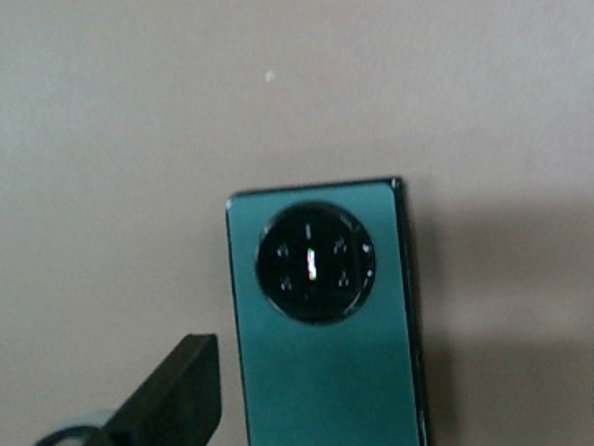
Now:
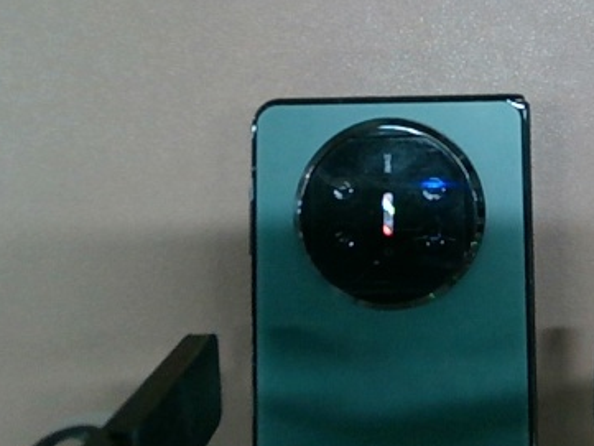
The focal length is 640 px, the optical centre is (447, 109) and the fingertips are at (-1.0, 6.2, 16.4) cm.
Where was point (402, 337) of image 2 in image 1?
[328, 343]
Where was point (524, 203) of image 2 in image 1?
[400, 251]
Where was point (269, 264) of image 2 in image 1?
[243, 300]
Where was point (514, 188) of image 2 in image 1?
[392, 242]
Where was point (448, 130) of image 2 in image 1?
[347, 206]
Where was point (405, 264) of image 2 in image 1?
[325, 296]
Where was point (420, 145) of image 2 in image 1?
[329, 217]
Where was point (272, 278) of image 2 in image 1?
[246, 309]
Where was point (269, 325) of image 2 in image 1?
[247, 339]
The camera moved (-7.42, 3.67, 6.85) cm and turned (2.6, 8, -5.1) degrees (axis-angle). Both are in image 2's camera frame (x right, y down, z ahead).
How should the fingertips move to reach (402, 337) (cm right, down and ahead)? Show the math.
Same point in image 1: (328, 343)
Lens distortion: small
Without the rotation = (328, 343) rotated by (-2.6, -8, 5.1) degrees = (206, 370)
Parallax in x = 206 − 402 = -196 px
Pixels from centre = 206 − 447 = -241 px
Depth = (focal length × move right − pixels from centre × move ahead) / parallax = (640 × (-7.42) − (-241) × 6.85) / (-196) = (-4748.8 − (-1650.85)) / (-196) = -3097.95 / (-196) = 15.8 cm
Right of the camera = (x − centre x) × depth / focal length = (402 − 447) × 15.8 / 640 = -1.1 cm
Down from the camera = (y − centre y) × depth / focal length = (337 − 109) × 15.8 / 640 = 5.6 cm
From the fingertips = (right, down, depth) − fingertips = (-1.1, 5.6, 15.8) − (-1.0, 6.2, 16.4) = (-0.1, -0.6, -0.6) cm
Between the fingers? yes
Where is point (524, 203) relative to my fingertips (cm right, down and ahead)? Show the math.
Same point in image 1: (400, 251)
Lens distortion: small
Without the rotation = (400, 251) rotated by (-2.6, -8, 5.1) degrees = (293, 276)
Parallax in x = 293 − 524 = -231 px
Pixels from centre = 293 − 447 = -154 px
Depth = (focal length × move right − pixels from centre × move ahead) / parallax = (640 × (-7.42) − (-154) × 6.85) / (-231) = (-4748.8 − (-1054.9)) / (-231) = -3693.9 / (-231) = 16.0 cm
Right of the camera = (x − centre x) × depth / focal length = (524 − 447) × 16.0 / 640 = 1.9 cm
Down from the camera = (y − centre y) × depth / focal length = (203 − 109) × 16.0 / 640 = 2.4 cm
From the fingertips = (right, down, depth) − fingertips = (1.9, 2.4, 16.0) − (-1.0, 6.2, 16.4) = (2.9, -3.8, -0.4) cm
Between the fingers? no
